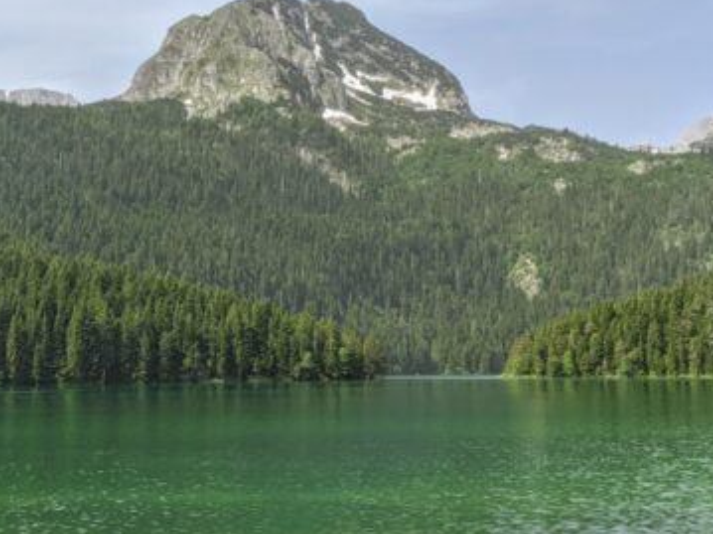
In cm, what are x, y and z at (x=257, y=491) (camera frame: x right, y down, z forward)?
(-552, 1240, 6532)

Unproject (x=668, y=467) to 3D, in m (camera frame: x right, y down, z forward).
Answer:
(20.34, 13.01, 76.66)

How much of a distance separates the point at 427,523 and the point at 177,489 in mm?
20101

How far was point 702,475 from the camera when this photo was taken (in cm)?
7156

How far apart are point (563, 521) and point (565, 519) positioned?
0.73 meters

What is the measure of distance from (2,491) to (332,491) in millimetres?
18751

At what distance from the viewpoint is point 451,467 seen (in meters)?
79.8

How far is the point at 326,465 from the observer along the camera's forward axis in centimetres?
8044

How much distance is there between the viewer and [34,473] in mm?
77159

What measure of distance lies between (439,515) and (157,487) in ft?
67.1

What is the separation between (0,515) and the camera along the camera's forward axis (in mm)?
56277

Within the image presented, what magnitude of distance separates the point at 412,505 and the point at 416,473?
54.3ft

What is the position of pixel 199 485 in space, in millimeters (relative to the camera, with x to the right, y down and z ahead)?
(-9232, 12783, 69164)

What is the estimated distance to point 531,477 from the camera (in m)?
72.6

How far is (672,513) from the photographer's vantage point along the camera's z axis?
54964 millimetres

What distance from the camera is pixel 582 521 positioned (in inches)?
2078

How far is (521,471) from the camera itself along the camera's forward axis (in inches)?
3014

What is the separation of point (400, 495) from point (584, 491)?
1026 centimetres
